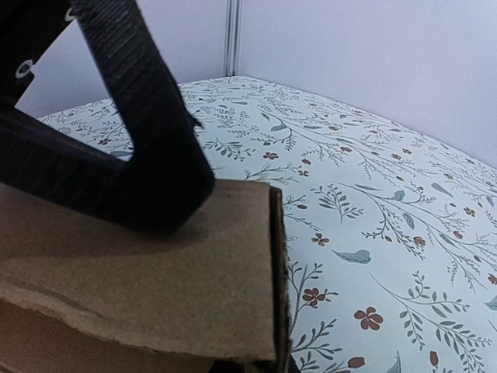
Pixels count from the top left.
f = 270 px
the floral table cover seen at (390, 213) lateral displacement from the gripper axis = right: 0.125 m
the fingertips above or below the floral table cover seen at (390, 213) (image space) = below
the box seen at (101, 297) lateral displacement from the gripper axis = left: 0.024 m
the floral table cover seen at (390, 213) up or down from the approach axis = down
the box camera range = 0.034 m
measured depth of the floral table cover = 0.212 m
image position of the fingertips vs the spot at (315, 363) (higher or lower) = higher
